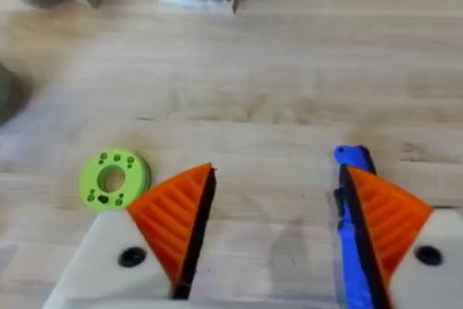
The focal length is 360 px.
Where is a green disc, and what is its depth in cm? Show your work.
Location: (115, 159)
Opposite edges: (84, 202), (140, 157)
Size in pixels = sqrt((140 - 84)**2 + (202 - 157)**2) = 72 px
Actual size ~ 9.1 cm
Depth = focal length * actual size / size in pixels = 360 * 9.1 / 72 = 45.5 cm
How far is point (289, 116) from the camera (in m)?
0.491
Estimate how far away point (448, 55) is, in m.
0.500
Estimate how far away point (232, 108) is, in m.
0.502
